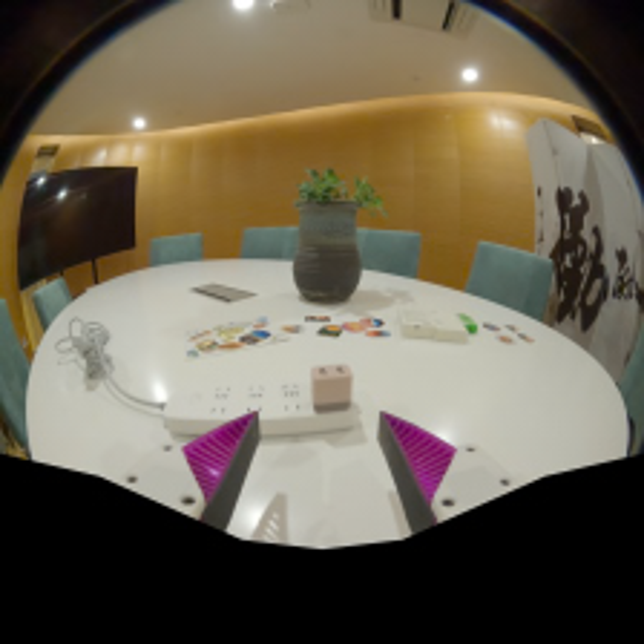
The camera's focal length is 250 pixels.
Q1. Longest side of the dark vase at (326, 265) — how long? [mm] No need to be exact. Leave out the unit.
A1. 256

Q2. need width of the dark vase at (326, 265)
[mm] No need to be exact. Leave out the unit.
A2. 165

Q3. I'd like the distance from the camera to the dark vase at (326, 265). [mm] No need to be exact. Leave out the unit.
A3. 651

